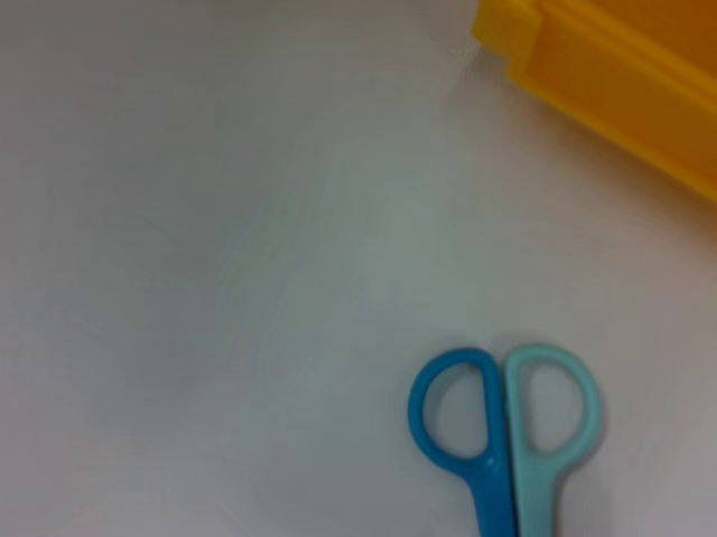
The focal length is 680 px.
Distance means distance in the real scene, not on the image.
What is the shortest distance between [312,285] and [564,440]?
0.08 meters

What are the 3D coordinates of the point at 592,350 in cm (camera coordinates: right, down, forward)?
(6.5, 2.3, 19.6)

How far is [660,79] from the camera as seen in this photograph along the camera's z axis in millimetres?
147

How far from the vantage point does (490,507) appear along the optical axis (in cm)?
18.6

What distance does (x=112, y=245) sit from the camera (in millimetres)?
199

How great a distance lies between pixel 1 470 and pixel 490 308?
0.477 ft

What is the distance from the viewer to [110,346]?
7.69 inches

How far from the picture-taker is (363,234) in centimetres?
19.9

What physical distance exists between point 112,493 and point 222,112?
11.4 cm

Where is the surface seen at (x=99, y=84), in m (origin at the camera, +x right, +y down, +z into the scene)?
(-0.079, -0.055, 0.204)

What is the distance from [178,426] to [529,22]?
0.457 ft

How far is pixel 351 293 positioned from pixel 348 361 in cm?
2.0

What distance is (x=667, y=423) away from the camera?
0.19 metres

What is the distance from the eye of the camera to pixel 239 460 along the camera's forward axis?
192mm

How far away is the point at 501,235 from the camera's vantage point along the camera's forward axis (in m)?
0.20

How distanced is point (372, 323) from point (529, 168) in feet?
0.21

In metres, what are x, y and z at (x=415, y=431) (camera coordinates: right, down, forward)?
(0.014, 0.045, 0.188)

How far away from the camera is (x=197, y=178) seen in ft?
0.66
